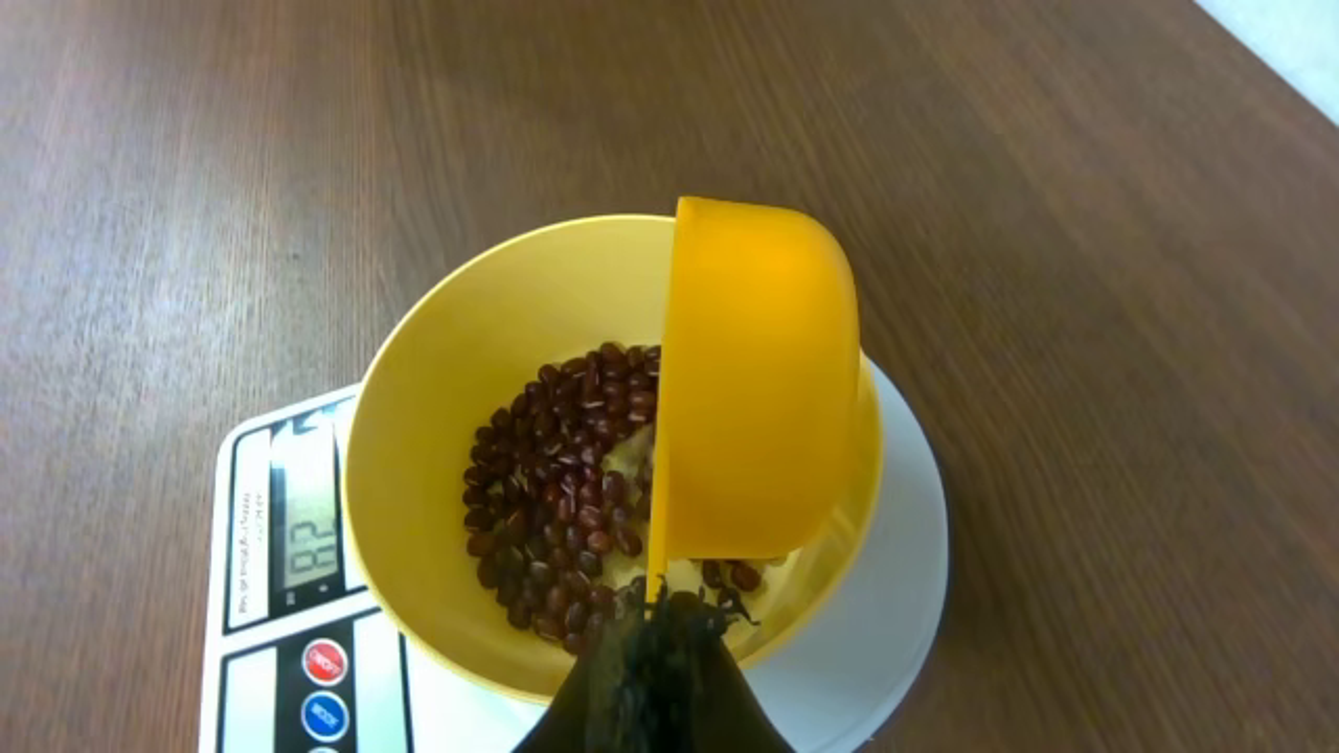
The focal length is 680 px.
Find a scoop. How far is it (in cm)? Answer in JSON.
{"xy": [760, 362], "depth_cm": 9.6}
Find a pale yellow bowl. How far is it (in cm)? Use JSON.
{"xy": [559, 291], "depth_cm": 19.2}
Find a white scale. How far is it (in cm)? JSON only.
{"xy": [323, 687], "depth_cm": 18.6}
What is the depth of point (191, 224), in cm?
30.4
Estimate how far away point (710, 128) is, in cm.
32.1
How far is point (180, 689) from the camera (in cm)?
20.5
